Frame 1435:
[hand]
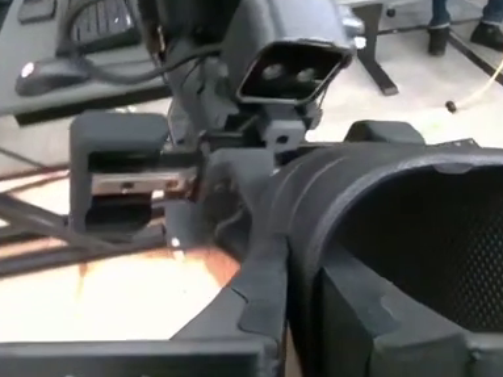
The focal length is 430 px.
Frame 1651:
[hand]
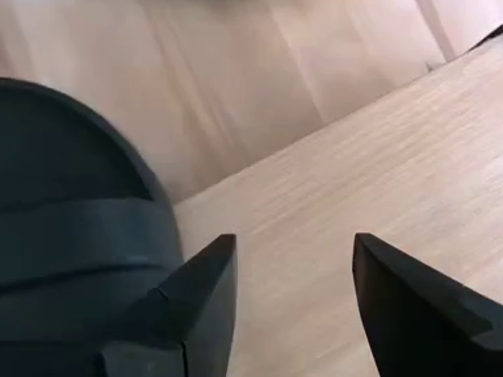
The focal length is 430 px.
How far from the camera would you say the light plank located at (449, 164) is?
about 19.6 cm
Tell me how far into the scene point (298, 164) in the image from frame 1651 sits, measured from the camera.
about 19.0 cm
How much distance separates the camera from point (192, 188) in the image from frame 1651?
about 22.4 cm
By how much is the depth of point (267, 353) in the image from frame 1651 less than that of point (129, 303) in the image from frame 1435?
29.9 cm
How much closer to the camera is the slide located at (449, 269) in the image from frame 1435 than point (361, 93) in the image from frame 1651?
9.5 cm
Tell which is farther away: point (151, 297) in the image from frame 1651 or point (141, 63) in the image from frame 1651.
point (141, 63) in the image from frame 1651
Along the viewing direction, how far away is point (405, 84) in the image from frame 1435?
about 229.1 cm
